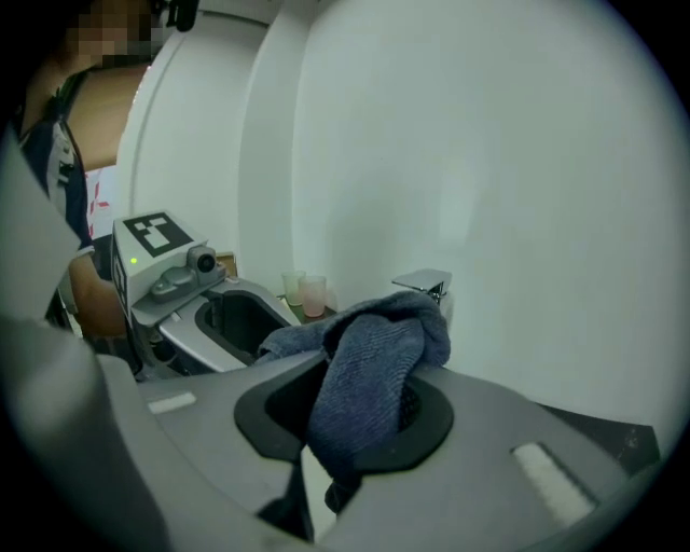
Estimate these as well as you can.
distance camera point [467, 160]
[A] 28.8 centimeters [B] 17.8 centimeters [C] 11.0 centimeters
[B] 17.8 centimeters
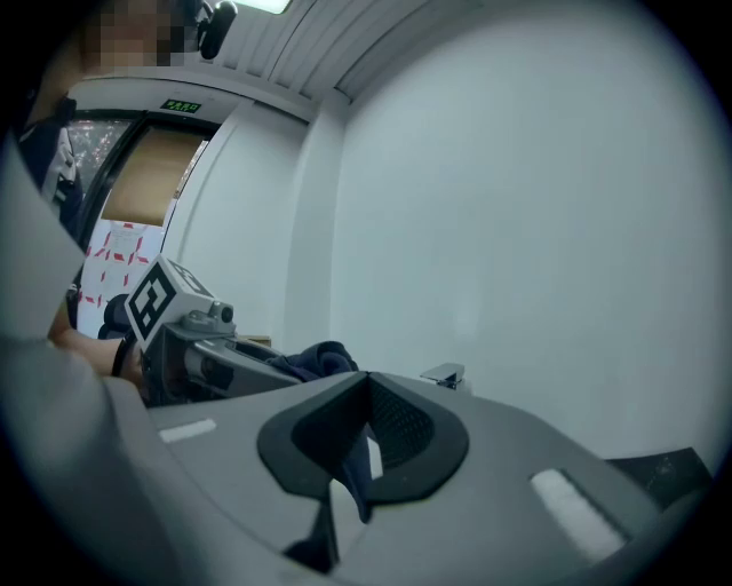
distance camera point [279, 188]
[A] 89.3 centimeters [B] 50.3 centimeters
[A] 89.3 centimeters
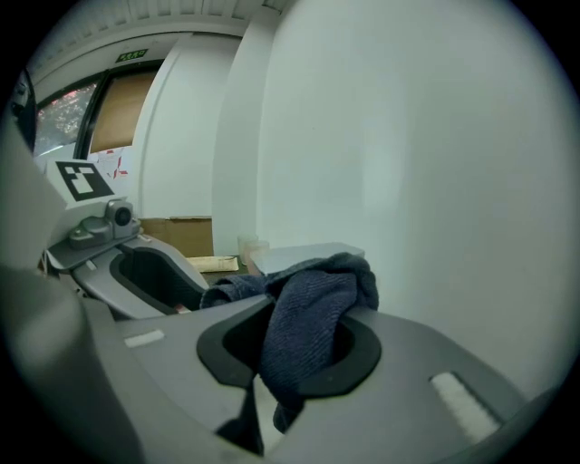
distance camera point [304, 138]
[A] 3.2 centimeters [B] 13.0 centimeters [C] 26.1 centimeters [D] 6.5 centimeters
[C] 26.1 centimeters
